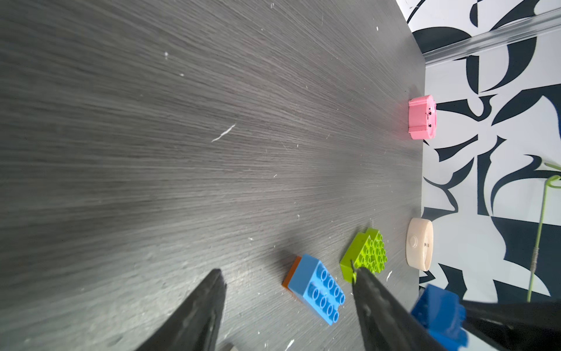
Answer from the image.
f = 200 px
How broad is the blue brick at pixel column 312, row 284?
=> 3.2cm
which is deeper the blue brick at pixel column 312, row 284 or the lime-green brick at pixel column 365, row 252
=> the lime-green brick
